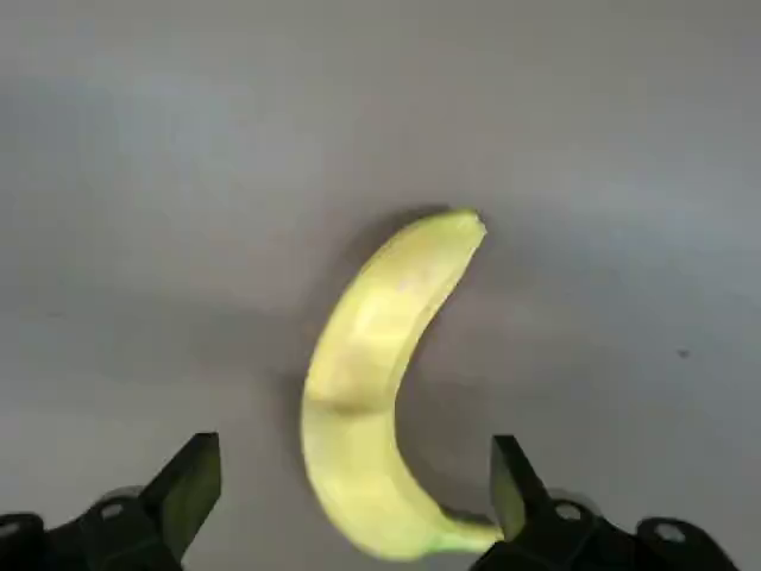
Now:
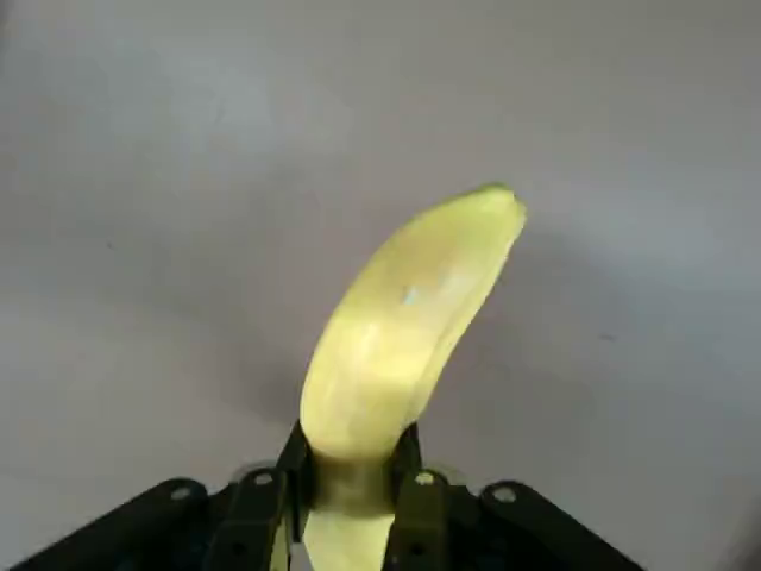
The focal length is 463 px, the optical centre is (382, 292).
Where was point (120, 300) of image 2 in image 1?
[90, 386]
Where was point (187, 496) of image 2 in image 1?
on the gripper
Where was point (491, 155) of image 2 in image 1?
[546, 138]
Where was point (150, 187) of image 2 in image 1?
[107, 238]
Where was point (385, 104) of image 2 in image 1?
[400, 89]
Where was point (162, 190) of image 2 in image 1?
[123, 241]
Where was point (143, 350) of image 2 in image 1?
[127, 445]
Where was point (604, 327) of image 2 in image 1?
[714, 340]
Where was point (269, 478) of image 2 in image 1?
on the gripper
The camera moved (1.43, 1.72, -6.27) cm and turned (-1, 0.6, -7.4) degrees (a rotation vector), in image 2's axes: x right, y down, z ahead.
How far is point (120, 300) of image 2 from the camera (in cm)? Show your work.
Same point in image 1: (90, 386)
Lens distortion: small
Corrected for the turn = (90, 386) rotated by (1, -0.6, 7.4) degrees = (75, 339)
Shift in x = 75 - 120 = -45 px
Pixels from centre = 75 - 382 = -307 px
Depth = (focal length × move right - pixels from centre × move ahead) / shift = (463 × 1.43 - (-307) × (-6.27)) / (-45) = (662.09 - 1924.89) / (-45) = -1262.8 / (-45) = 28.1 cm
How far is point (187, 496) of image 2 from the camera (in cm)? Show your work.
Same point in image 1: it moves with the camera, so can't triangulate
Depth ≈ 10.3 cm
